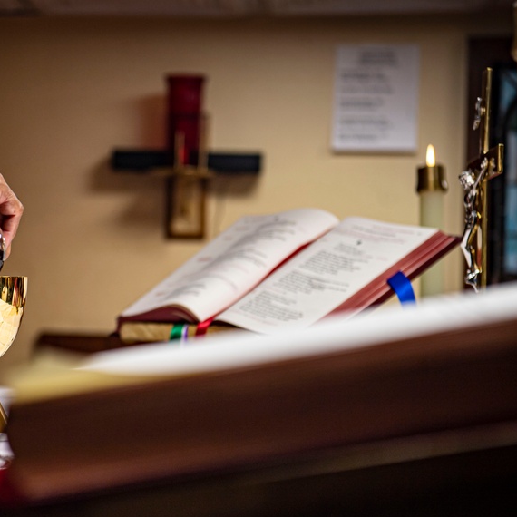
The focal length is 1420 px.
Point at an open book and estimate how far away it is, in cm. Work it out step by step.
Location: (284, 274)
Endpoints: (118, 317), (455, 238)
Size in pixels = sqrt((455 - 118)^2 + (317 - 238)^2) = 346 px
Physical size: about 44.5 cm
Depth = focal length * physical size / size in pixels = 1420 * 44.5 / 346 = 182.6 cm
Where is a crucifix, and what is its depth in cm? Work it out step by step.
Location: (478, 192)
Endpoints: (473, 287), (487, 67)
Size in pixels = sqrt((487 - 473)^2 + (287 - 67)^2) = 220 px
Physical size: about 24.1 cm
Depth = focal length * physical size / size in pixels = 1420 * 24.1 / 220 = 155.6 cm
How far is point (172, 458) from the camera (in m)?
0.838
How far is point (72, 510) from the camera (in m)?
0.831
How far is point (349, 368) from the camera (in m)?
0.838
